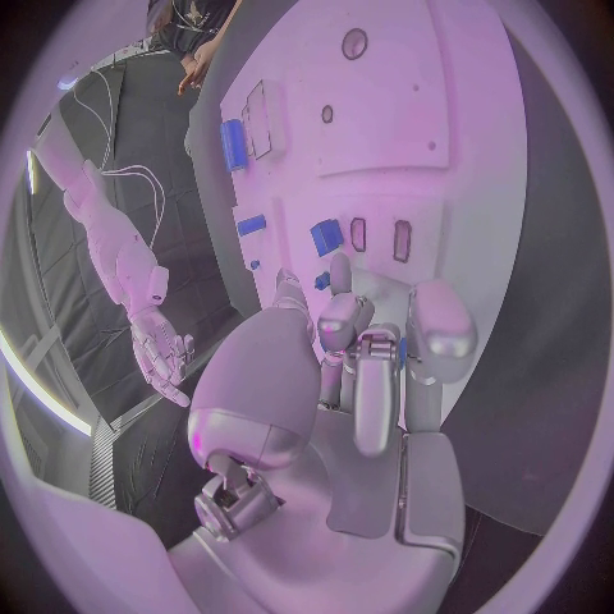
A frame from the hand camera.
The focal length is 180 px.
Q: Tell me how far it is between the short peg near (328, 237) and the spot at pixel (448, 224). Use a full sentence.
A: Taking depth into account, the short peg near (328, 237) and the spot at pixel (448, 224) are 3.5 inches apart.
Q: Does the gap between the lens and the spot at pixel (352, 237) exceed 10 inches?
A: no
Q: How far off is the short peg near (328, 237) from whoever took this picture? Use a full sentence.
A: The camera sees the short peg near (328, 237) at a depth of 5.3 inches.
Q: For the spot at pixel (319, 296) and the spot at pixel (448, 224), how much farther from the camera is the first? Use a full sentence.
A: The camera's distance to the spot at pixel (319, 296) is greater than its distance to the spot at pixel (448, 224) by 5.4 inches.
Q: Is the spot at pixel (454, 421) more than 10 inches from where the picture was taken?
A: no
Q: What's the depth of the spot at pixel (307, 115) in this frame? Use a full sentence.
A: From the lens, the spot at pixel (307, 115) is about 4.7 inches away.
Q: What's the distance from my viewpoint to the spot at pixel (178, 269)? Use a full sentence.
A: The spot at pixel (178, 269) is at a depth of 36.7 inches.
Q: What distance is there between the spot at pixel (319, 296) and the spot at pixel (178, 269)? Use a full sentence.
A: The actual distance between the spot at pixel (319, 296) and the spot at pixel (178, 269) is close to 44.9 inches.
